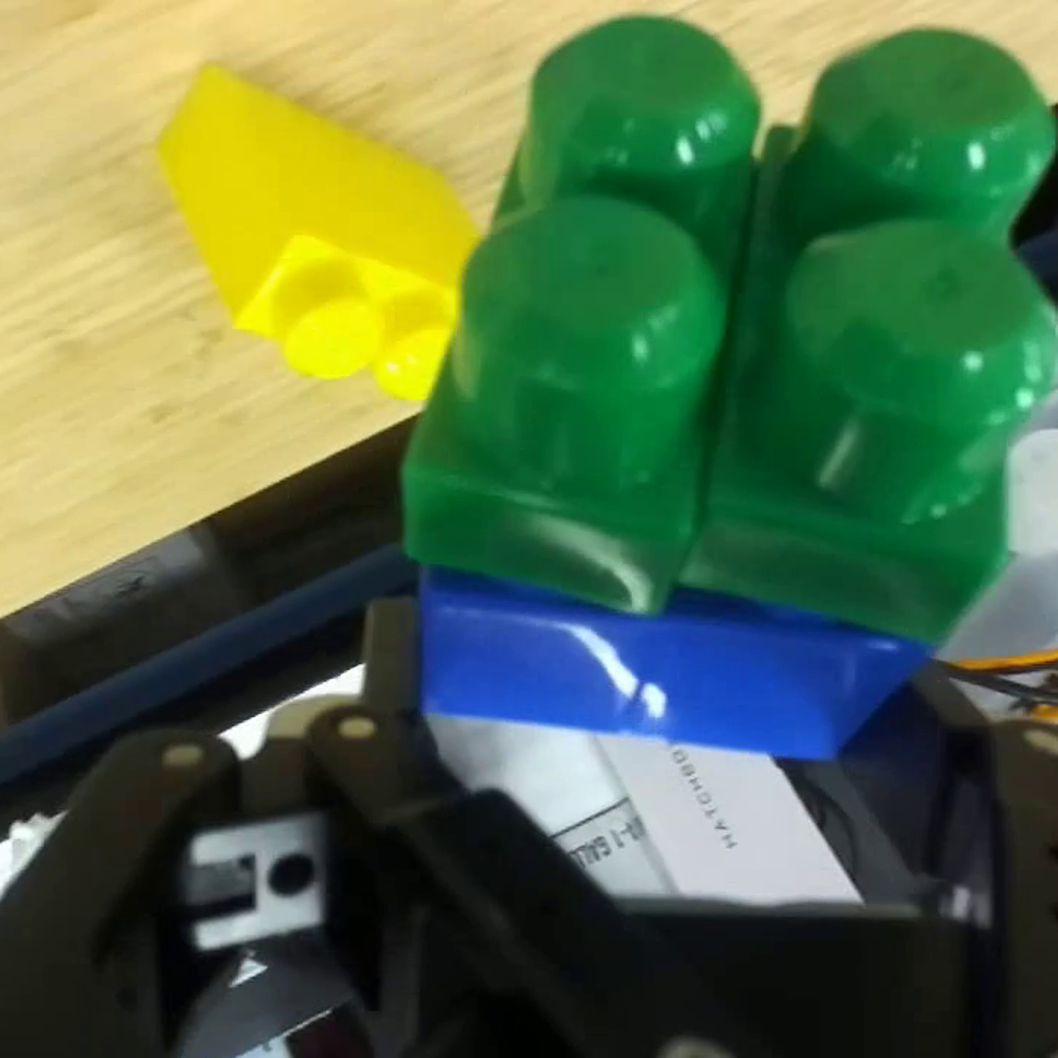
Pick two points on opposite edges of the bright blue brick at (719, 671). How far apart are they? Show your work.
Physical span: about 5.9 cm
Opposite edges: (423, 635), (891, 693)
Span in the image = sqrt((891 - 423)^2 + (693 - 635)^2) = 472 px
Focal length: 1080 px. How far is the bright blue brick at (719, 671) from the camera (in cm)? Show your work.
Depth = focal length * physical span / span in the image = 1080 * 5.9 / 472 = 13.5 cm
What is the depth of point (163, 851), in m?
0.099
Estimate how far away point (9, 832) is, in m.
0.519
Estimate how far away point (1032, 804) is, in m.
0.104
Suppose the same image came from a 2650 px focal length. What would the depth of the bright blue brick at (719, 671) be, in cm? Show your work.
Depth = focal length * physical span / span in the image = 2650 * 5.9 / 472 = 33.1 cm
